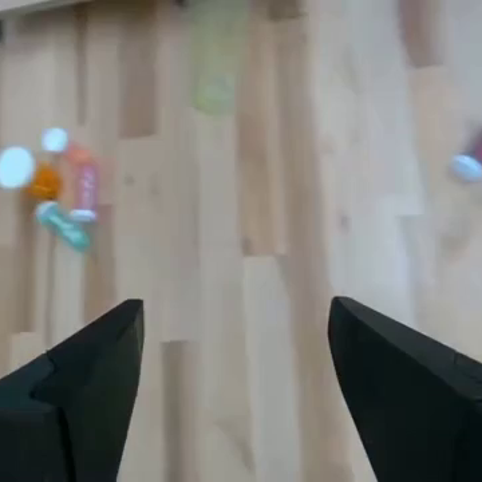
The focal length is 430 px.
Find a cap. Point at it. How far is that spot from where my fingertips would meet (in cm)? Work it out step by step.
Where the fingertips would meet: at (237, 317), depth ≈ 10.9 cm
Cap: at (14, 169), depth ≈ 44.2 cm
Ahead = object depth - fingertip depth = 44.2 - 10.9 = 33.3 cm
Right of the fingertips ≈ -19.7 cm
Down from the fingertips ≈ -9.5 cm
Distance = √(ahead² + right² + down²) = √(33.3² + (-19.7)² + (-9.5)²) = 39.8 cm
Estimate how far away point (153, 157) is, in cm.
48.2
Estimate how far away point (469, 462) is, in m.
0.057
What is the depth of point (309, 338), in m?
0.409
